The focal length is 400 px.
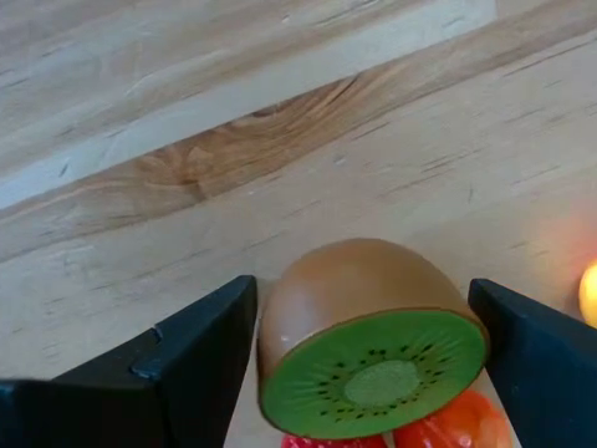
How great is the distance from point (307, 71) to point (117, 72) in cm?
4.1

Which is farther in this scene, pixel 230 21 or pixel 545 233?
pixel 545 233

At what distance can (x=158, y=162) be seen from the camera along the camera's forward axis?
9.5cm

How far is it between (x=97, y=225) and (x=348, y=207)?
0.201 ft

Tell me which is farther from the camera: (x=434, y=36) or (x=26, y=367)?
(x=26, y=367)

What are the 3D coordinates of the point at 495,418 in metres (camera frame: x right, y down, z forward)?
(0.052, 0.051, 0.101)

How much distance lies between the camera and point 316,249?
99 millimetres

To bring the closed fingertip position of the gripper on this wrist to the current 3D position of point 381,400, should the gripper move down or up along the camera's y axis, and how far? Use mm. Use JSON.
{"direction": "down", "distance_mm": 20}

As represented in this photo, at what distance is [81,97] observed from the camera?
90mm

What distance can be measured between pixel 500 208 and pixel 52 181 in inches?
4.36

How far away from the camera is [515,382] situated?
0.079 metres

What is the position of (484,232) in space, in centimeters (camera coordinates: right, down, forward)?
(5.0, 0.2, 10.6)

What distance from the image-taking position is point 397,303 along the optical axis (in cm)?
7.5

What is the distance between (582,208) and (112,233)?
124mm

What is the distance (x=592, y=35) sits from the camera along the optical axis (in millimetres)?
91

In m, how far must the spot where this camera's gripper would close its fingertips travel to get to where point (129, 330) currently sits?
0.062

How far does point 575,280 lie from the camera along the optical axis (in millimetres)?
112

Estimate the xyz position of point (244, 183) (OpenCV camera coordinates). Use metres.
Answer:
(-0.013, -0.010, 0.098)

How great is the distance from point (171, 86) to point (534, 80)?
0.085 meters

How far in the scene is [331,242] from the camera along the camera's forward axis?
4.09 inches

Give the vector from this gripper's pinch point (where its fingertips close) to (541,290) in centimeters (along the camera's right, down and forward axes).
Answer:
(5.4, 0.0, 0.4)

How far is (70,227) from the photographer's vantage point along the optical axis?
99mm

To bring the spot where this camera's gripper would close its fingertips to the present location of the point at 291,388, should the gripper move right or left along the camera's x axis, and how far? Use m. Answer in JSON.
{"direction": "left", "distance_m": 0.018}

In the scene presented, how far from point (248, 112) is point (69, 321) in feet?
0.234
